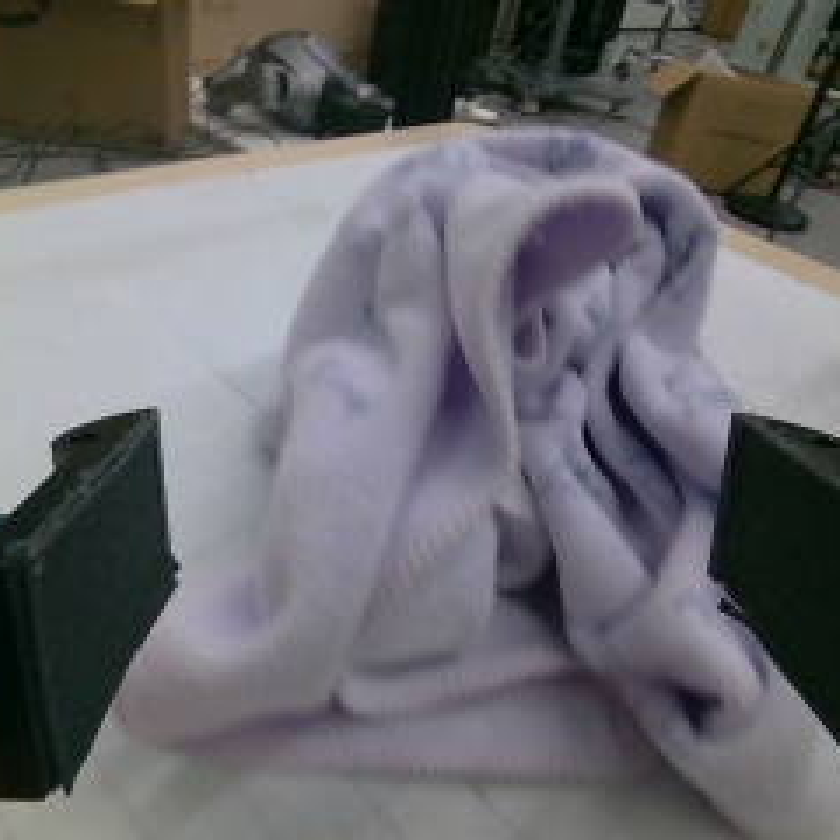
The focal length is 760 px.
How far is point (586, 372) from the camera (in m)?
0.204
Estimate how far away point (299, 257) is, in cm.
36.1
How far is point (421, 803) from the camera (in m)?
0.162
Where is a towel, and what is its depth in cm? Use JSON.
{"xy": [502, 460], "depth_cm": 15.8}
